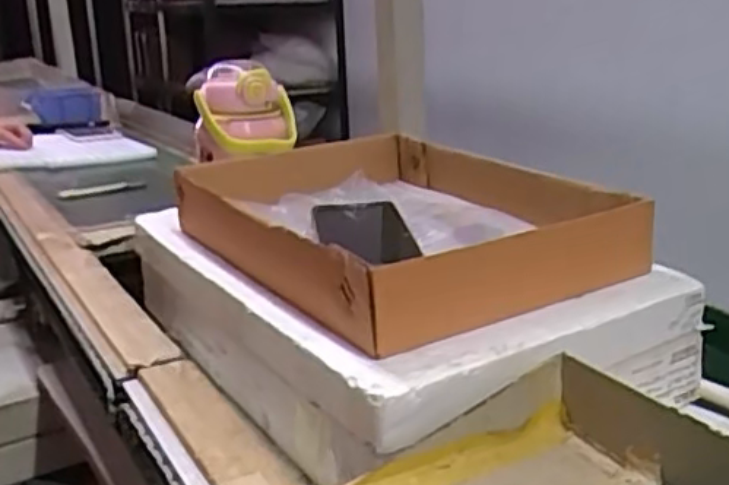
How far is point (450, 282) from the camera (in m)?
0.645
